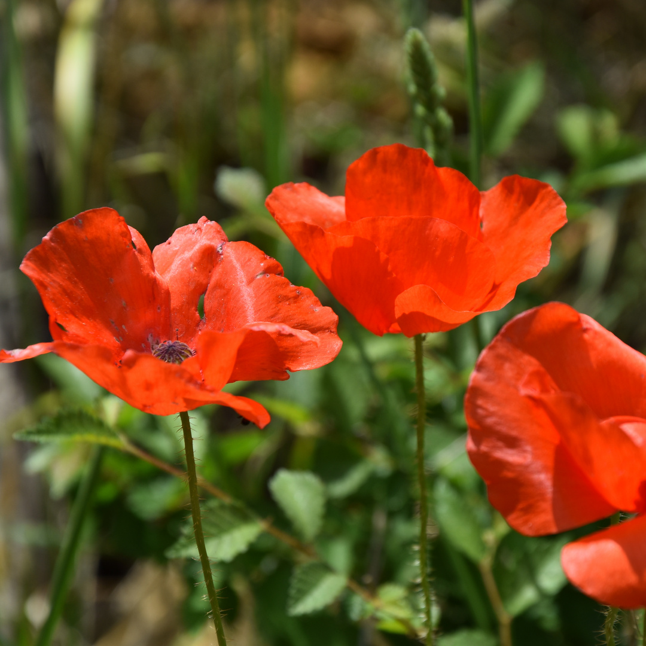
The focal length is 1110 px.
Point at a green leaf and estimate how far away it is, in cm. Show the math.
Position in the image: (72, 429)
Endpoints: (15, 433), (118, 436)
Size in the image = sqrt((118 - 15)**2 + (436 - 433)**2) = 103 px
True size ~ 2.5 cm
Depth = focal length * true size / size in the image = 1110 * 2.5 / 103 = 26.9 cm
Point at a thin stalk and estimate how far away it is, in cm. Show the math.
Position in the image: (264, 524)
Endpoints: (119, 436), (419, 636)
Size in the image = sqrt((419 - 119)**2 + (636 - 436)**2) = 361 px
True size ~ 9.5 cm
Depth = focal length * true size / size in the image = 1110 * 9.5 / 361 = 29.2 cm
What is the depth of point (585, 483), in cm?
21.8
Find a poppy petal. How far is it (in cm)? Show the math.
Position in the image: (152, 381)
Endpoints: (54, 349), (267, 419)
Size in the image = sqrt((267 - 54)**2 + (419 - 349)**2) = 224 px
True size ~ 4.3 cm
Depth = focal length * true size / size in the image = 1110 * 4.3 / 224 = 21.3 cm
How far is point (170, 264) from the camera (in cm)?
25.6
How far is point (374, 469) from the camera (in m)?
0.37
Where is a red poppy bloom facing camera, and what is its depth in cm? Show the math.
Position in the image: (419, 240)
Endpoints: (287, 234), (548, 244)
Size in the image = sqrt((548 - 287)**2 + (244 - 234)**2) = 261 px
True size ~ 5.7 cm
Depth = focal length * true size / size in the image = 1110 * 5.7 / 261 = 24.2 cm
